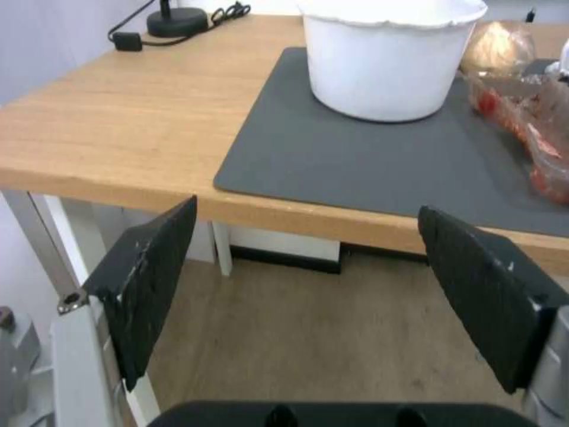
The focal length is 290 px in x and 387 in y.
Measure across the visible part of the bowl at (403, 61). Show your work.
Real span ≈ 18.1 cm
Opposite edges: (307, 61), (460, 61)
Span in pixels = 460 - 307 = 153 px
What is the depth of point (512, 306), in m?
0.077
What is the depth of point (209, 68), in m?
0.502
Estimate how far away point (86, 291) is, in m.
0.078
